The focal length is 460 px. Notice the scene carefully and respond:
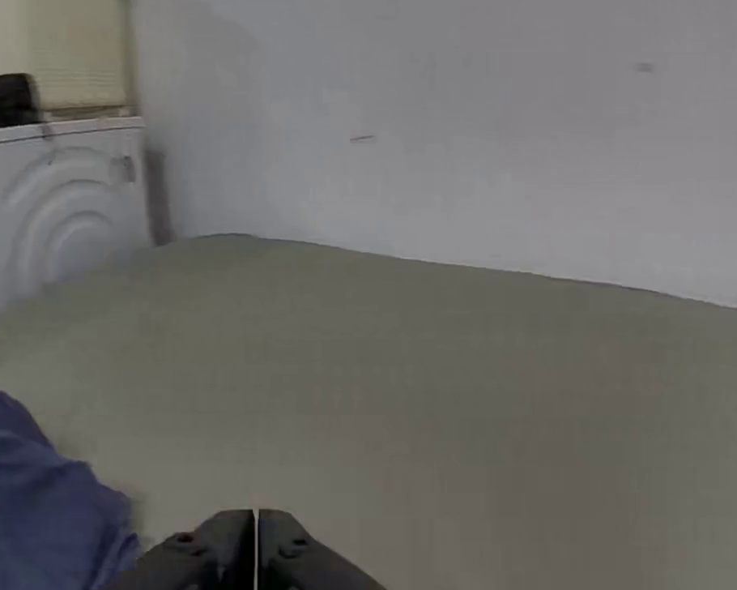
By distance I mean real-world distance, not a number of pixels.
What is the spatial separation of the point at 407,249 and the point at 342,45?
50.3cm

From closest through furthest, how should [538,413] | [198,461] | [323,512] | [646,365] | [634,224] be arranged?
1. [323,512]
2. [198,461]
3. [538,413]
4. [646,365]
5. [634,224]

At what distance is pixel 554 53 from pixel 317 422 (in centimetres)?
89.2

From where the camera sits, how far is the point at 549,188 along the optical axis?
951 mm

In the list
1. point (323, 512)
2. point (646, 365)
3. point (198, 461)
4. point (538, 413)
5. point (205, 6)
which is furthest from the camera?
point (205, 6)

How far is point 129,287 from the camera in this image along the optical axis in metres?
0.753

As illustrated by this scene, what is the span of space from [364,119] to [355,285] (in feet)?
1.476

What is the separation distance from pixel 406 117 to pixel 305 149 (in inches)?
10.38

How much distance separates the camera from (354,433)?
0.395m

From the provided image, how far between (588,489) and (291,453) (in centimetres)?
24.8

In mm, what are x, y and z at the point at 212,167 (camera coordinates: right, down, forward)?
(-417, -357, 1184)

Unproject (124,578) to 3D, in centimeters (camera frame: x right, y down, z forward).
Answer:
(-4.1, 5.1, 6.3)

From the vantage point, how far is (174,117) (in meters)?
1.165

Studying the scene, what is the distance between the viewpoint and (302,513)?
30.0 centimetres

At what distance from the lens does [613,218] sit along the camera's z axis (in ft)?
3.031

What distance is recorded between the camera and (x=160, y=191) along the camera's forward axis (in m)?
1.257

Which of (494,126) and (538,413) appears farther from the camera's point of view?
(494,126)

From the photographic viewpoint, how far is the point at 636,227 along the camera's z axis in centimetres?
91.1

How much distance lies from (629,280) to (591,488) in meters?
0.750

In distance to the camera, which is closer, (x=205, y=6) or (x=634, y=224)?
(x=634, y=224)

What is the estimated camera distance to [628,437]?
39.8cm

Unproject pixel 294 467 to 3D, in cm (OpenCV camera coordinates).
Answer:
(-5.5, 13.7, 34.6)
